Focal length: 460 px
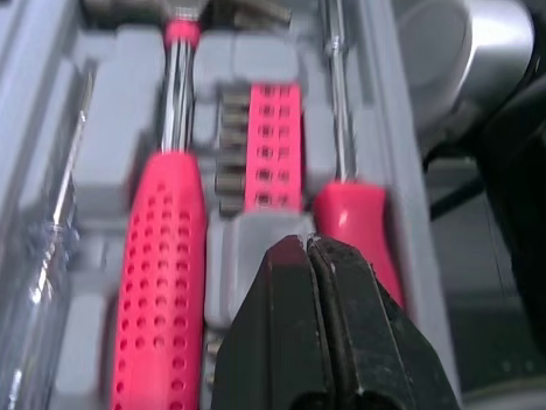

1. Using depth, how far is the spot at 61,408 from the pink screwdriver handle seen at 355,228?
8.3 cm
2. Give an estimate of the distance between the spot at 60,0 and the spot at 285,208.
10.9 cm or so.
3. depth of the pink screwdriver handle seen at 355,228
It's roughly 12.2 cm from the lens.
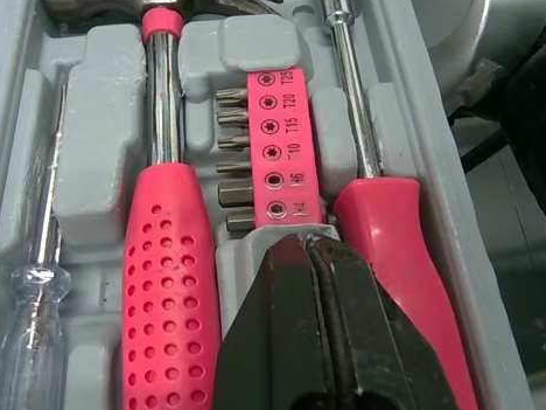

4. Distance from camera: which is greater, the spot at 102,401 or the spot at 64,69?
The spot at 64,69 sits farther back.
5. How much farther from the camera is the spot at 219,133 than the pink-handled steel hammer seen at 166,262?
That's about 2.2 cm.
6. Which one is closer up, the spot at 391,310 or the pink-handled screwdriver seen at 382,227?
The spot at 391,310, I think.
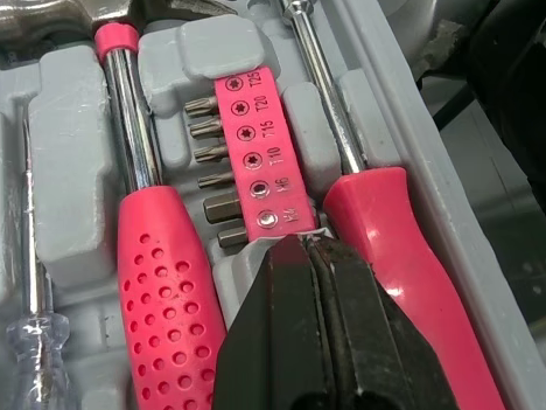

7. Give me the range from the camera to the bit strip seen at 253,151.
It's about 11.3 cm away.
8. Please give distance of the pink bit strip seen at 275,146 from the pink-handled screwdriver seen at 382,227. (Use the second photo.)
3.3 cm
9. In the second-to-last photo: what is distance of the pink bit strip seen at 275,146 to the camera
Somewhere near 11.7 cm.
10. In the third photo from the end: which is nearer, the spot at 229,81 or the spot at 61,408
That would be the spot at 61,408.
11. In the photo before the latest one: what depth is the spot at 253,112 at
Close to 12.0 cm.
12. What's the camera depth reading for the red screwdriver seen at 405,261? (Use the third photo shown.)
I'd say 9.8 cm.
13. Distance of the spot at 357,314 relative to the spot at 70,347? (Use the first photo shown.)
About 7.9 cm apart.
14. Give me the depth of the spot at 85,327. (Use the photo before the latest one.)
It's about 10.3 cm away.
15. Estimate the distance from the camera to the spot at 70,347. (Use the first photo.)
It's about 11.1 cm away.
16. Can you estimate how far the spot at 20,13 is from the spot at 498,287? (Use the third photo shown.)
Around 14.3 cm.
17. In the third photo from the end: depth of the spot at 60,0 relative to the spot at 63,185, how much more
Just about 2.6 cm.
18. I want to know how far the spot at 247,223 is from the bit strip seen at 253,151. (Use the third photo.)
Around 1.8 cm, point to point.
